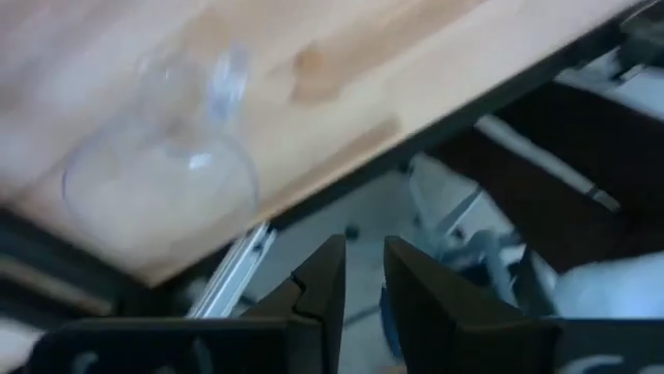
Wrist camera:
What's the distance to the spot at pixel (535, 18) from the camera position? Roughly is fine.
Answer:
0.22m.
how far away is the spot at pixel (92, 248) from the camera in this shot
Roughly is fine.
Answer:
Estimated at 0.25m.
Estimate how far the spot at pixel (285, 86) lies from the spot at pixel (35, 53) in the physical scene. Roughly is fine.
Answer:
Somewhere around 0.13m.
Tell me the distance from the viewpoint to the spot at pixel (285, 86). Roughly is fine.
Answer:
It's roughly 0.21m from the lens.
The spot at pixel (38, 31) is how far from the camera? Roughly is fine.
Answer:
Maybe 0.16m.
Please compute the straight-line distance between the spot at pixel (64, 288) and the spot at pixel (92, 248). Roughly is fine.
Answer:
Estimated: 0.03m.
